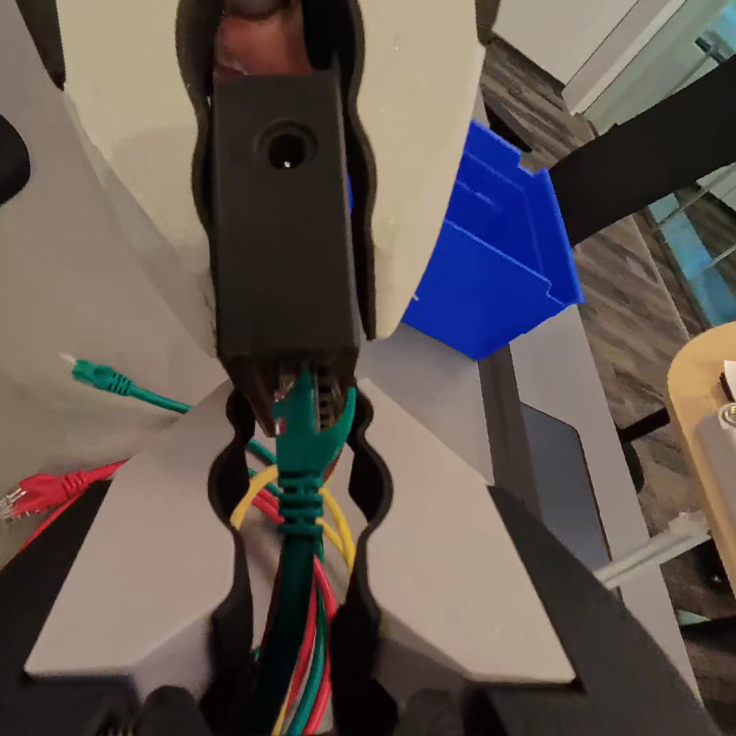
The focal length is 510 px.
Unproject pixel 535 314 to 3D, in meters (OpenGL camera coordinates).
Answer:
(0.131, 0.038, -0.445)

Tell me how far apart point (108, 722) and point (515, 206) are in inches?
23.78

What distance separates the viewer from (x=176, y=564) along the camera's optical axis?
0.232 ft

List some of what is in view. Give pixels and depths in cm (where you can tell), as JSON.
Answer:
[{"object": "green cord", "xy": [300, 481]}, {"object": "switch", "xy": [280, 232], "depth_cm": 8.8}, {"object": "yellow cord", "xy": [251, 494]}, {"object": "red plug", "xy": [34, 494], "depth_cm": 20.5}, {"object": "loose green plug", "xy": [100, 375], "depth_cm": 24.7}, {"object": "blue bin", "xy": [500, 272], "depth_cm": 41.4}]

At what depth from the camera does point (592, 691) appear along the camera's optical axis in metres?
0.061

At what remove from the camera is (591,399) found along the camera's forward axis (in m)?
0.583

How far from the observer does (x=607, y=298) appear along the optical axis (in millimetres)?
2917

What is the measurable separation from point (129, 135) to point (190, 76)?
0.016 metres

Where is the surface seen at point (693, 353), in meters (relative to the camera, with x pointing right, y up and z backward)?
(0.163, 0.003, -0.290)

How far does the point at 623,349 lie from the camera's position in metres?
2.666

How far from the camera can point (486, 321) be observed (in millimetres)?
456

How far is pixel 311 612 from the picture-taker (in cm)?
24.6

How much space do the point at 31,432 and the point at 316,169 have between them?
0.225 meters

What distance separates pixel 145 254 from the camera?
10.2 cm
